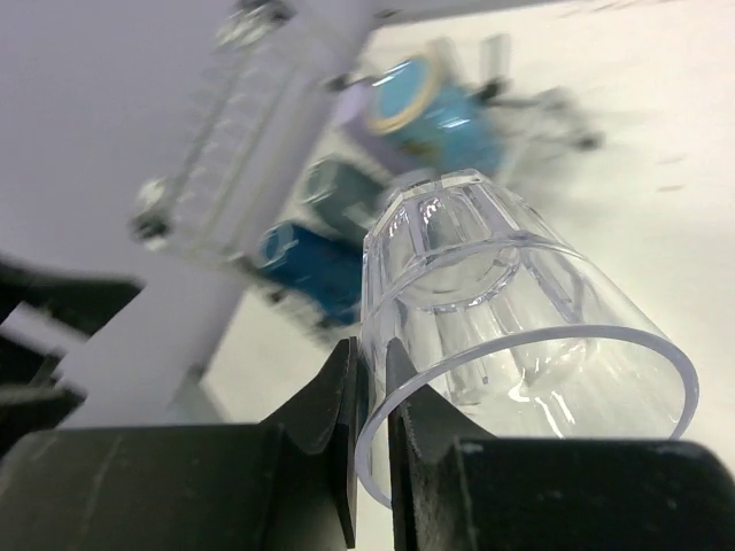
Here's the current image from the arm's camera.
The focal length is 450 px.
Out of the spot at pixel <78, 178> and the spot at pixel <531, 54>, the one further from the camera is the spot at pixel <78, 178>.
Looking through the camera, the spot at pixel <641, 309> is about 36.4 centimeters away.
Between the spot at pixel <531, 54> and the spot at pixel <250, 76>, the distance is 42.2 centimeters.
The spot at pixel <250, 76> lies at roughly 70.5 centimeters from the camera.
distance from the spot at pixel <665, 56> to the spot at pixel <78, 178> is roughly 72.0 centimeters
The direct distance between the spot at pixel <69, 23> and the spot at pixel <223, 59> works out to 19.5 centimeters.
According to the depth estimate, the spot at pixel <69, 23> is 56.4 centimeters from the camera.
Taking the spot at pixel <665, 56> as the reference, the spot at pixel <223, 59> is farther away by 26.7 centimeters.
